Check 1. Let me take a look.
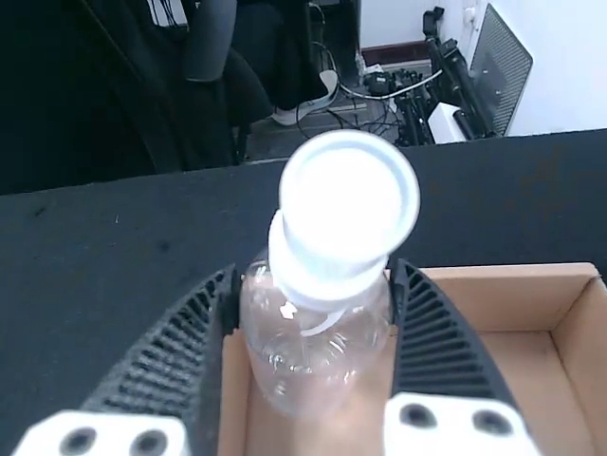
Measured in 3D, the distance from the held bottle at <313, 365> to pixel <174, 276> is 16.4 centimetres.
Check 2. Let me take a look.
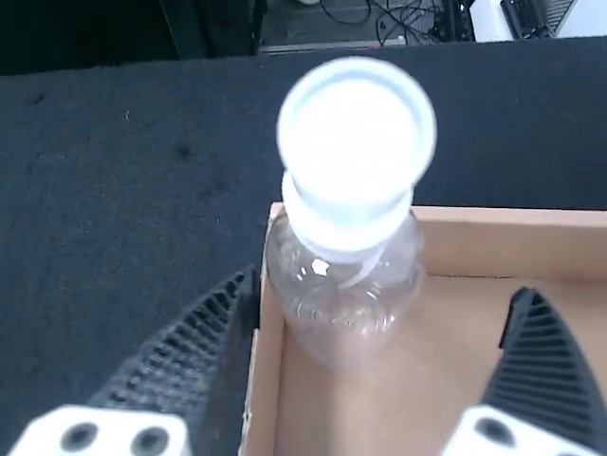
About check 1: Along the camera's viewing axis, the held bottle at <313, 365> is 12.2 centimetres out.
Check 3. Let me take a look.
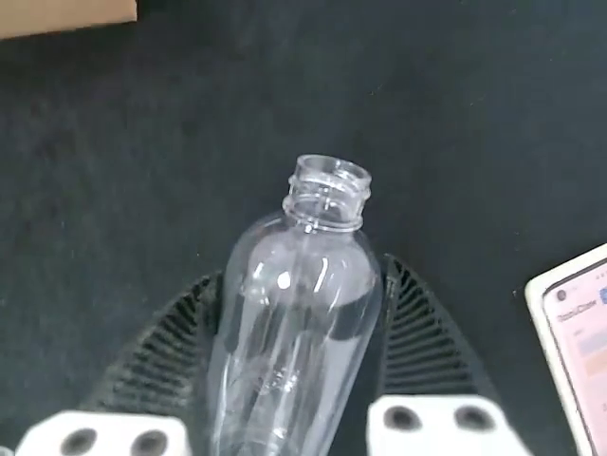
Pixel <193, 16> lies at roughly 17.7 centimetres from the camera.
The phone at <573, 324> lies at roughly 19.6 centimetres from the camera.
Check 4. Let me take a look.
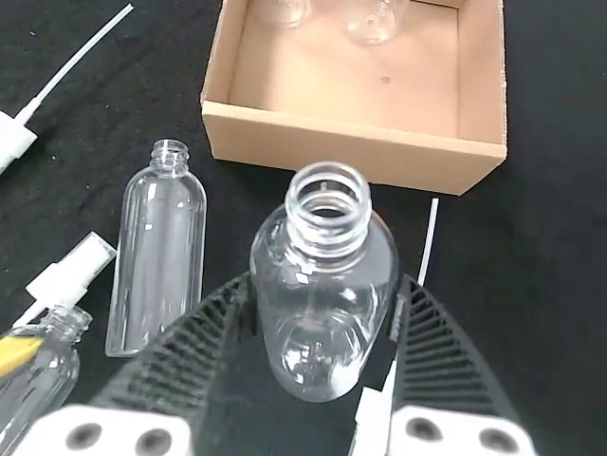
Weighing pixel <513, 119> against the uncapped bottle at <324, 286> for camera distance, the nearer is the uncapped bottle at <324, 286>.
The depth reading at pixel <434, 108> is 26.2 centimetres.
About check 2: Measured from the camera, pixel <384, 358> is 18.6 centimetres away.
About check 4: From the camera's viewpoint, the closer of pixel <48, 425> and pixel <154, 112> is pixel <48, 425>.
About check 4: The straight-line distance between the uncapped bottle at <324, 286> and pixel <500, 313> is 16.1 centimetres.
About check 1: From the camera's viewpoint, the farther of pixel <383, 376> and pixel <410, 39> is pixel <410, 39>.
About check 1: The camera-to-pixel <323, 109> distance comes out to 146.4 centimetres.
